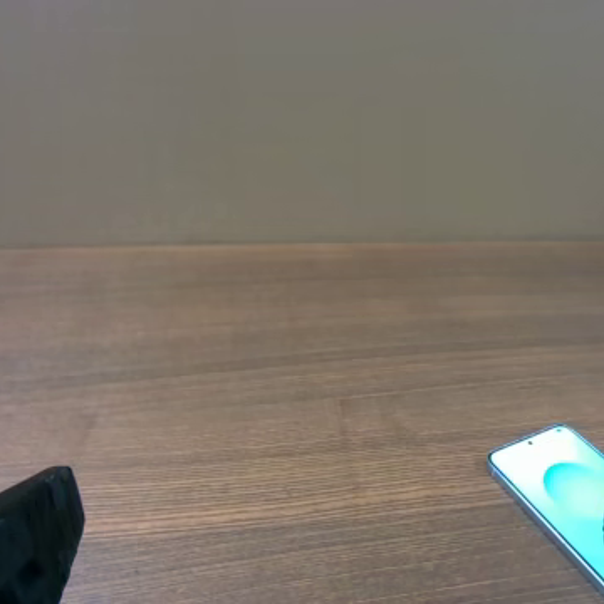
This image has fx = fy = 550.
Question: Relative to the gripper, how far over to the left or right is the phone at (551, 468)? Report lengths in centimeters. Reply in plain English.
Answer: Close to 12.0 centimetres right.

Question: What's the depth of the phone at (551, 468) in this frame? Report lengths in centimeters. Reply in plain English.
Answer: Approximately 32.7 centimetres.

